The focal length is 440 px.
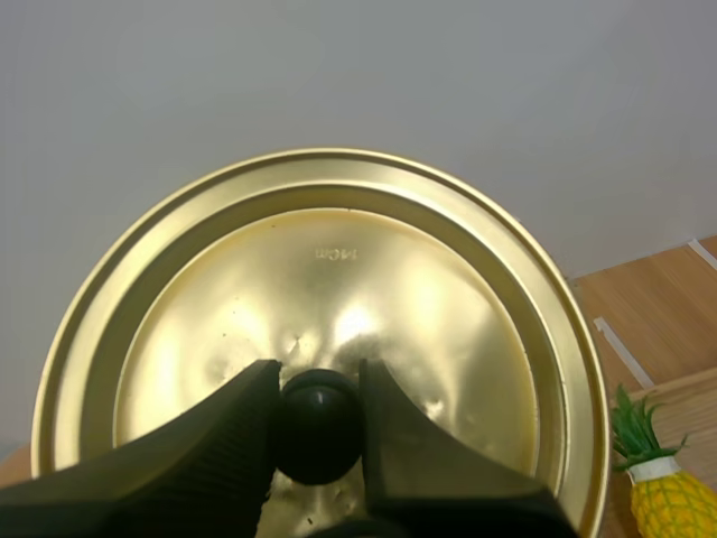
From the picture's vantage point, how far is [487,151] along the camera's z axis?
0.350m

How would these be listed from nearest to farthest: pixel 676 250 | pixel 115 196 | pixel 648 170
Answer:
1. pixel 115 196
2. pixel 648 170
3. pixel 676 250

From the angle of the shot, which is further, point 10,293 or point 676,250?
point 676,250

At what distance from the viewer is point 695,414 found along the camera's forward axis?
0.393 m

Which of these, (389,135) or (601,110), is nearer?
(389,135)

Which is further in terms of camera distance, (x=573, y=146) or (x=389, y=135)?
(x=573, y=146)

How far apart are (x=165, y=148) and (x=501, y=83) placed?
0.234 metres

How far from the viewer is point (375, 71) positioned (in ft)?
0.915

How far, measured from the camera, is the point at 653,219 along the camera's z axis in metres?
0.478

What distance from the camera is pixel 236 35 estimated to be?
9.51 inches

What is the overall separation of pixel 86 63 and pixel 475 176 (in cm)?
27.8

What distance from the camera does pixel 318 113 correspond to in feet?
0.948

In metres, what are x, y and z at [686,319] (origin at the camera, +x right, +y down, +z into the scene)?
(0.345, 0.056, 0.466)

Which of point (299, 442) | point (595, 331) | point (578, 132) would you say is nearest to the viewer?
point (299, 442)

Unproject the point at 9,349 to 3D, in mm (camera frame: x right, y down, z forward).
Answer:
(-307, 70, 371)

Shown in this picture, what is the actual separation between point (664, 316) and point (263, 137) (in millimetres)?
456

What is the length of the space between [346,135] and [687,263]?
1.490 feet

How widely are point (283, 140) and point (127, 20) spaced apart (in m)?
0.108

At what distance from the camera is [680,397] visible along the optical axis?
0.405 m

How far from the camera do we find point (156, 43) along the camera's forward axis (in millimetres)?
233

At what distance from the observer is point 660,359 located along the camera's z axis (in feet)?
1.449

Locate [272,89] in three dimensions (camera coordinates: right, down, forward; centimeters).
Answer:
(-5.8, -11.1, 26.8)

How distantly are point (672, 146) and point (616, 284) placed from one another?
6.73 inches
